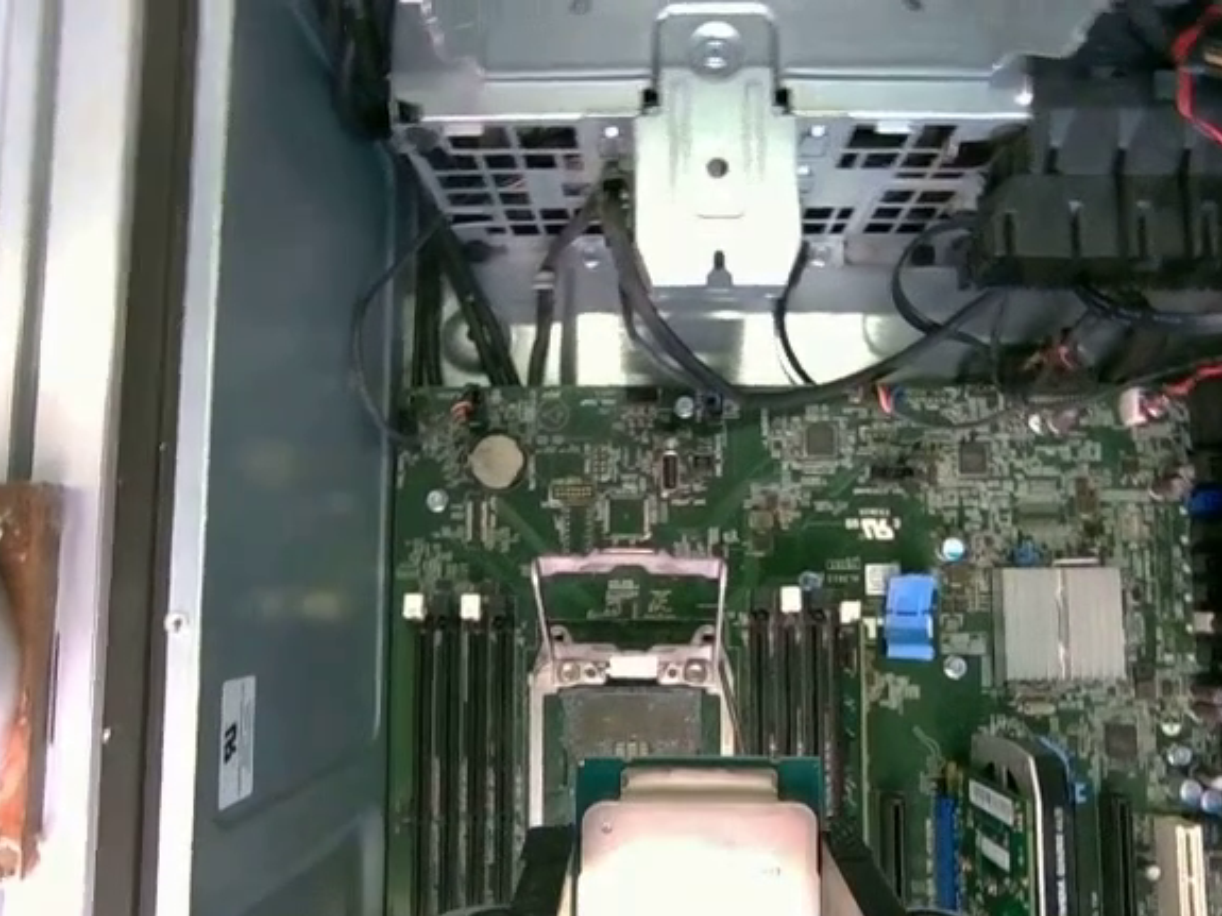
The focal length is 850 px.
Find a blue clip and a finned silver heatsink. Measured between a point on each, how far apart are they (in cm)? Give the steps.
Blue clip: at (910, 600), depth ≈ 31.1 cm
Finned silver heatsink: at (1061, 615), depth ≈ 30.7 cm
Offset in the image plane ≈ 5.5 cm
Depth offset = 31.1 − 30.7 = 0.4 cm
Distance = √(offset in the image plane² + depth offset²) = √(5.5² + 0.4²) = 5.5 cm
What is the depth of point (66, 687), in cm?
33.8
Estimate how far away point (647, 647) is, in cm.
31.5
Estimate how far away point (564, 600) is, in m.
0.317
